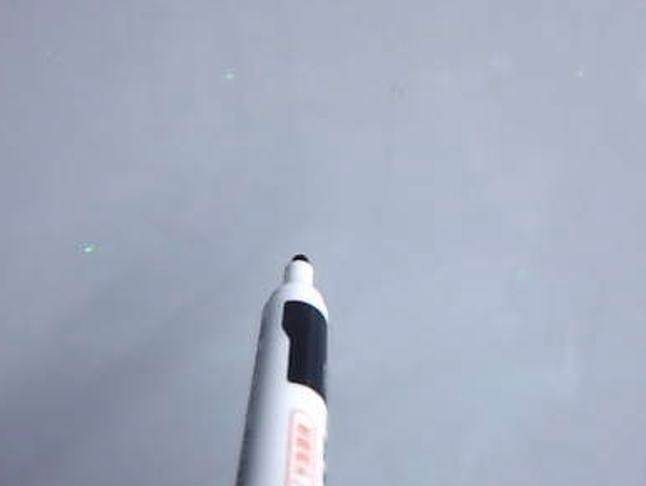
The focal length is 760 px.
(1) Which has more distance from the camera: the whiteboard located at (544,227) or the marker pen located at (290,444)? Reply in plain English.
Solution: Comparing how far the marker pen located at (290,444) and the whiteboard located at (544,227) are from the camera, the farther is the whiteboard.
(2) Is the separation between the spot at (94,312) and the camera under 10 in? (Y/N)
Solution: N
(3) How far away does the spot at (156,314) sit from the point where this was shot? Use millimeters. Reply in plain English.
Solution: The camera is separated from the spot at (156,314) by 368 mm.
